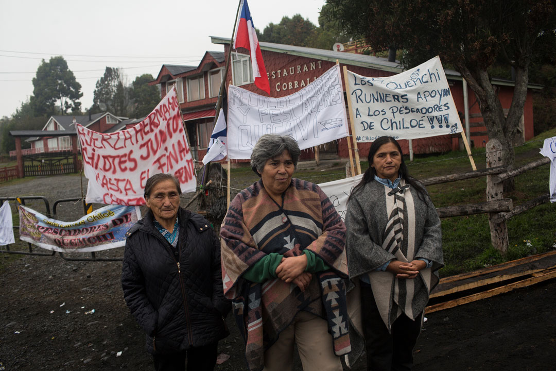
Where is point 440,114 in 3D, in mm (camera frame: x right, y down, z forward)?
(1912, -833, 4957)

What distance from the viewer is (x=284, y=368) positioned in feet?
8.70

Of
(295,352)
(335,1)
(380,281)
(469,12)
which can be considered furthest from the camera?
(335,1)

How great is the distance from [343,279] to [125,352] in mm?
2730

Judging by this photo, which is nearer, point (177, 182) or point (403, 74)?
point (177, 182)

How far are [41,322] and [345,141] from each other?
46.7ft

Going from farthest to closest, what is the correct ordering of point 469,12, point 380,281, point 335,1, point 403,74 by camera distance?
point 335,1, point 469,12, point 403,74, point 380,281

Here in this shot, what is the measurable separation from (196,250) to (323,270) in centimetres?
89

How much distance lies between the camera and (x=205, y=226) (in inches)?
120

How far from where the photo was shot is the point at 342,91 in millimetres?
4879

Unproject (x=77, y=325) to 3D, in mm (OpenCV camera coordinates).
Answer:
(-2388, 1675, 5027)

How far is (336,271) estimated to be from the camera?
2570 millimetres

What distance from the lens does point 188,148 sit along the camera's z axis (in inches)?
196

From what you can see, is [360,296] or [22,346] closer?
[360,296]

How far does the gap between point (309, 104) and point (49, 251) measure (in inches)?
254

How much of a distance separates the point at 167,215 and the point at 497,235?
445cm

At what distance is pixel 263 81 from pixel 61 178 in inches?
1115

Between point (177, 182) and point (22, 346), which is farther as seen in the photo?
point (22, 346)

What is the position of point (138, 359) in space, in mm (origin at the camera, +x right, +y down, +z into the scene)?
(-1338, 1669, 4031)

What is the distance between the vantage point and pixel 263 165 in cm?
264

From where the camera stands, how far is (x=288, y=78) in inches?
789

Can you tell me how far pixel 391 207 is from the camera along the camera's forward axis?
2.97 metres

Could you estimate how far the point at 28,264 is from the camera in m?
8.31
